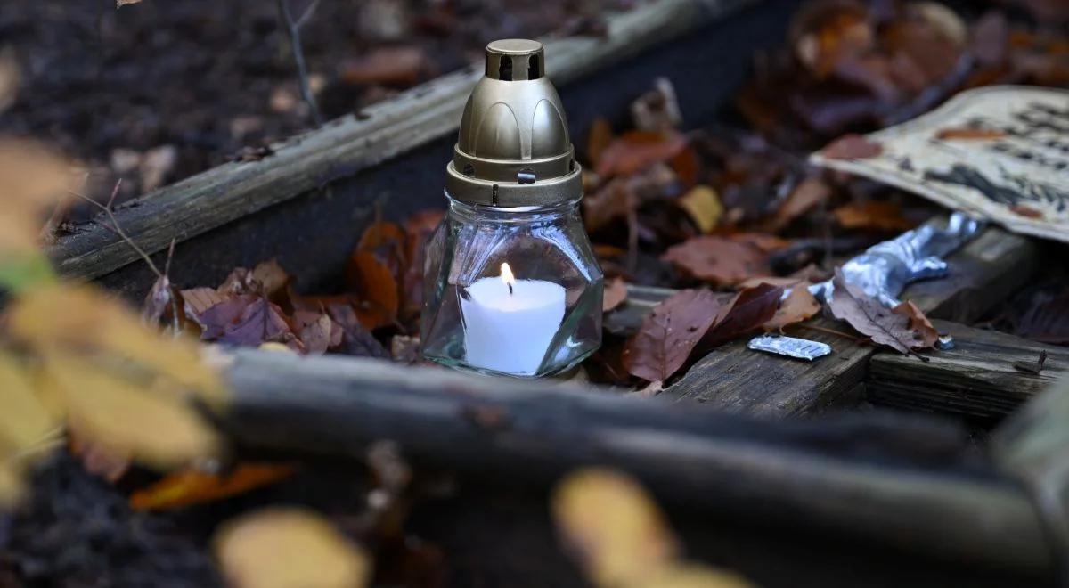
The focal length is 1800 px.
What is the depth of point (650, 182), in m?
1.276
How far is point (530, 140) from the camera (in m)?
0.897
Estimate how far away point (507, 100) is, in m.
0.898
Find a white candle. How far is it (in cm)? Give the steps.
Position in the image: (510, 322)
Endpoints: (467, 362), (555, 283)
Size in pixels = sqrt((555 - 467)^2 + (362 - 283)^2) = 118 px
Actual size: about 6.0 cm
Distance from the camera = focal length * actual size / size in pixels = 1800 * 6.0 / 118 = 91.5 cm
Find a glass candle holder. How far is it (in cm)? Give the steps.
Position in the image: (511, 232)
Endpoints: (508, 373), (514, 39)
Size in pixels = sqrt((514 - 508)^2 + (373 - 39)^2) = 334 px
Actual size: about 17.1 cm
Distance from the camera = focal length * actual size / size in pixels = 1800 * 17.1 / 334 = 92.2 cm
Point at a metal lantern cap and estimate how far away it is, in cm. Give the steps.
Position in the image: (514, 134)
Endpoints: (512, 205), (514, 38)
Size in pixels = sqrt((514 - 512)^2 + (205 - 38)^2) = 167 px
Actual size: about 8.3 cm
Distance from the camera = focal length * actual size / size in pixels = 1800 * 8.3 / 167 = 89.5 cm
